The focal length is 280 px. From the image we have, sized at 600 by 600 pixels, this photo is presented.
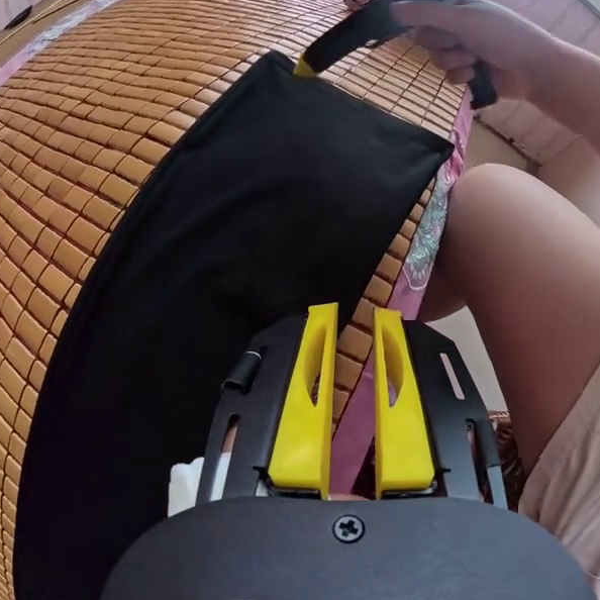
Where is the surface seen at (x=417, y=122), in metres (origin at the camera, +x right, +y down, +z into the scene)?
(0.131, -0.215, 0.281)

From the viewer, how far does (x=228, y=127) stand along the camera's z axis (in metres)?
0.25

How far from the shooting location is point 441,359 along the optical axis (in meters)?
0.09

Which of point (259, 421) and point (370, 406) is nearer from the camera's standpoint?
point (259, 421)

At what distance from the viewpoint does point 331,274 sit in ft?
0.70

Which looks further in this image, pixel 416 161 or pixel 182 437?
pixel 416 161

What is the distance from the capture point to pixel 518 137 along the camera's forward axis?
1.08 m

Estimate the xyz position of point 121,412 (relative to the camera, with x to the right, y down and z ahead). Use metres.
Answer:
(-0.123, 0.073, 0.166)

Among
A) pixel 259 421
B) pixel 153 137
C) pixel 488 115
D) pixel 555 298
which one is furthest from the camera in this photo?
pixel 488 115

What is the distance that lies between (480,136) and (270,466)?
1655 millimetres

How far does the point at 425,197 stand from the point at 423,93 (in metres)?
0.20

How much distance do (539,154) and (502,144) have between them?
240 mm

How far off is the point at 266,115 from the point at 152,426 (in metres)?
0.28

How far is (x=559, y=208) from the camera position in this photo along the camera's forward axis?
0.17 m

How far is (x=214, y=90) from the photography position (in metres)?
0.27

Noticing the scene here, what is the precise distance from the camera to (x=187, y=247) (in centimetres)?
20.6

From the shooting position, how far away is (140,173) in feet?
0.74

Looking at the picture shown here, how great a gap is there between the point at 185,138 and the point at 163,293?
0.505 feet

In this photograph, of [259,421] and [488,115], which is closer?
[259,421]

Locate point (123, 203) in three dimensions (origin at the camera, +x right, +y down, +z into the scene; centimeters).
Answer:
(-15.6, -8.2, 21.8)

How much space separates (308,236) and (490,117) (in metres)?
1.58

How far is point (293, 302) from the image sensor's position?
0.20m

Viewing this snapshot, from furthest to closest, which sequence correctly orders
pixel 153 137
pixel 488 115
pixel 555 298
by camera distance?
pixel 488 115 > pixel 153 137 > pixel 555 298
